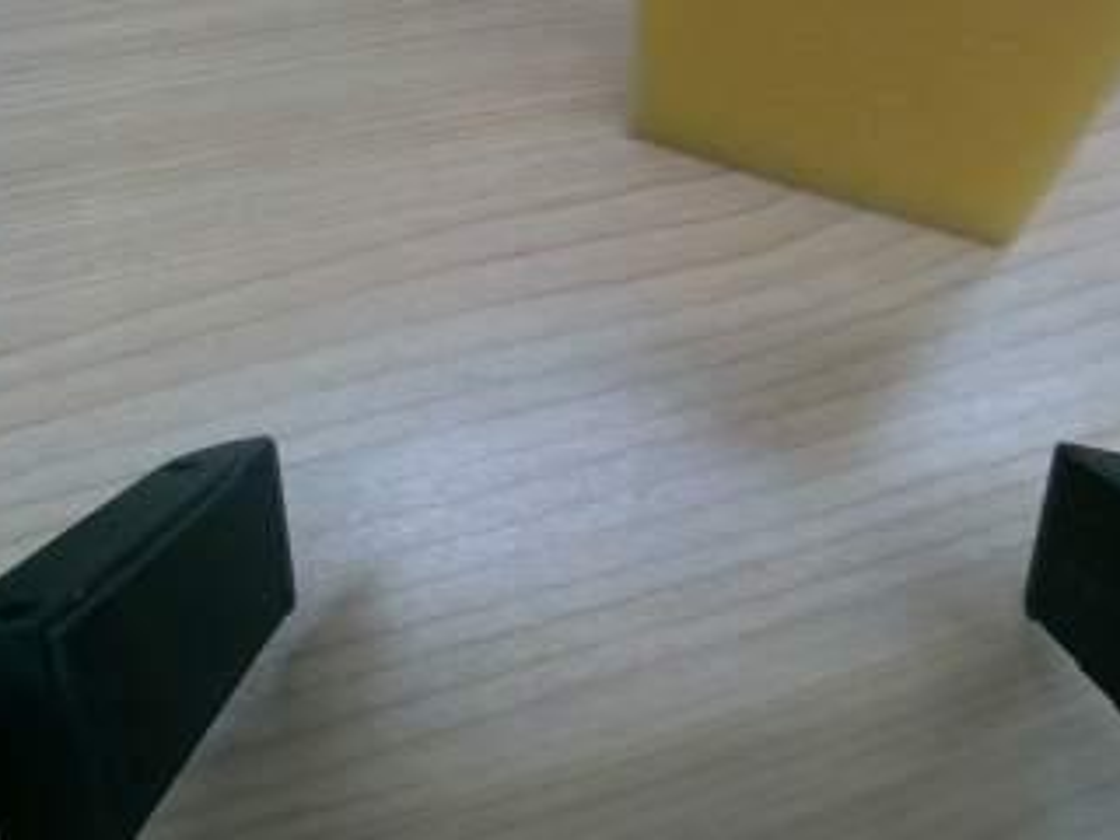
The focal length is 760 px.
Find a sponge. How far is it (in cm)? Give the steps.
Position in the image: (911, 106)
Edges: (635, 122), (1090, 122)
Span in the image = 1090 − 635 = 455 px
Real span ≈ 7.0 cm
Distance = focal length × real span ÷ span in the image = 760 × 7.0 ÷ 455 = 11.7 cm
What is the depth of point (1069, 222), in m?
0.130
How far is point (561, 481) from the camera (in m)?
0.110
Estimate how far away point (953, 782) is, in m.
0.092
